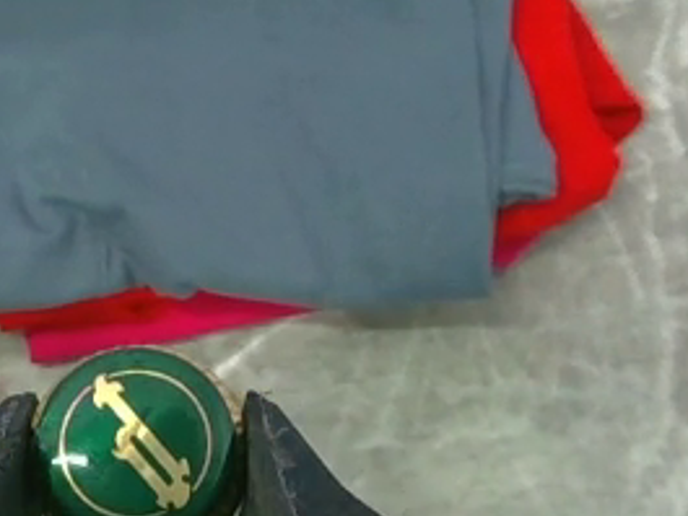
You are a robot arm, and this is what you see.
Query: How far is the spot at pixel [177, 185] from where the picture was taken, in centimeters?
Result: Roughly 40.3 centimeters.
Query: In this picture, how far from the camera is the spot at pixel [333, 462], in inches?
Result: Roughly 17.2 inches from the viewpoint.
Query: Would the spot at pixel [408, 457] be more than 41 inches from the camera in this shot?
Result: no
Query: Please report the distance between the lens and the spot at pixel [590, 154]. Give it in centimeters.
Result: It's about 45.1 centimeters away.
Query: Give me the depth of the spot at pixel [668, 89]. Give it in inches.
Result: It's about 20.2 inches away.
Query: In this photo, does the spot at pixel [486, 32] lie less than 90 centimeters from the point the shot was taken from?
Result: yes
